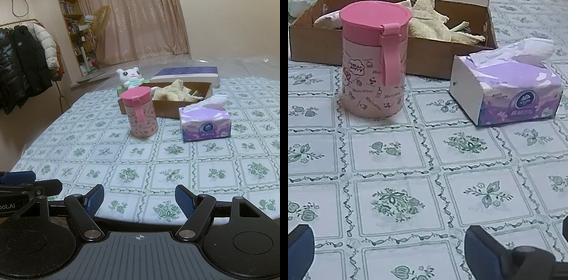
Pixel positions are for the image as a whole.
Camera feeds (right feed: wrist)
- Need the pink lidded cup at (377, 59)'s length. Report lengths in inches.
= 6.3
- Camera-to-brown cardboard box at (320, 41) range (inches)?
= 22.5
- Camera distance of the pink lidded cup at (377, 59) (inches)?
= 17.4
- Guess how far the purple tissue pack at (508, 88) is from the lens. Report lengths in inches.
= 17.9
